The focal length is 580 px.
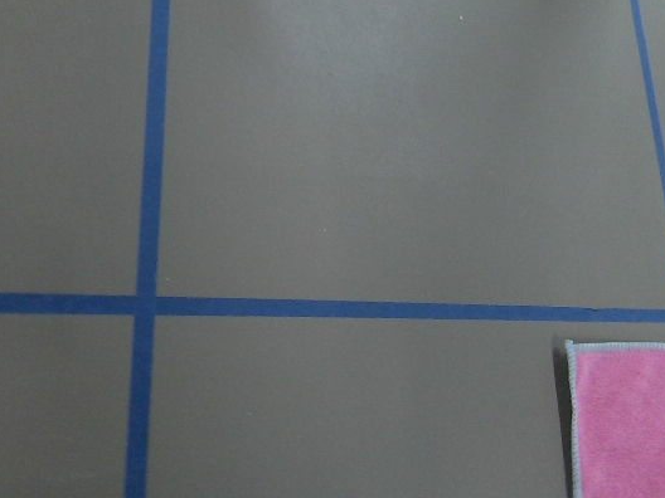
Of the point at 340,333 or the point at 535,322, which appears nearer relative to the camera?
the point at 340,333

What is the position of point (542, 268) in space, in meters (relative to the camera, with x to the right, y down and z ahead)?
(0.144, 0.013, 0.400)

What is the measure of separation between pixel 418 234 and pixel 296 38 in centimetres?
14.2

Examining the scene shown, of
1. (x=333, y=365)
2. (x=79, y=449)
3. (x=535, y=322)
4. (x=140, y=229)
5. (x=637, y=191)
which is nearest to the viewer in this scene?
(x=79, y=449)

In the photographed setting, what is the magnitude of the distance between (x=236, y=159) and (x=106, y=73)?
79 mm

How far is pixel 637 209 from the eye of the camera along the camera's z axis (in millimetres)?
451

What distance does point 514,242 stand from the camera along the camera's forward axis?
39.5cm

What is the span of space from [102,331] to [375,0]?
0.271m

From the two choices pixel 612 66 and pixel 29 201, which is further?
pixel 612 66

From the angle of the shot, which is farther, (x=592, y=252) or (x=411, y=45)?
(x=592, y=252)

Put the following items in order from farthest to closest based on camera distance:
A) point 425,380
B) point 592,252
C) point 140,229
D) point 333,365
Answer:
1. point 592,252
2. point 425,380
3. point 333,365
4. point 140,229

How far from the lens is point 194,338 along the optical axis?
0.973 feet

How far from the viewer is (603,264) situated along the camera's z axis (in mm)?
424

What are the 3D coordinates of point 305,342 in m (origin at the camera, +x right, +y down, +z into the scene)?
(-0.015, 0.051, 0.320)

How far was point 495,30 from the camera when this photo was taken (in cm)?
43.1

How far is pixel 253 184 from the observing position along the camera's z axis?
1.075 ft

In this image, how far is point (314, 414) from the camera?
0.313 m

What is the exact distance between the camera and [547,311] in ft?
1.290

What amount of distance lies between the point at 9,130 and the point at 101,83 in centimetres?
5.1

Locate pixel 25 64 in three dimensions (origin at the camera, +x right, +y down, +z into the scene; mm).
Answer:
(-152, -92, 293)

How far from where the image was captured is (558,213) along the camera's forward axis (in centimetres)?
41.7

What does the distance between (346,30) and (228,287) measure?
18.5 cm

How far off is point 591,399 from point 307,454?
20.3cm
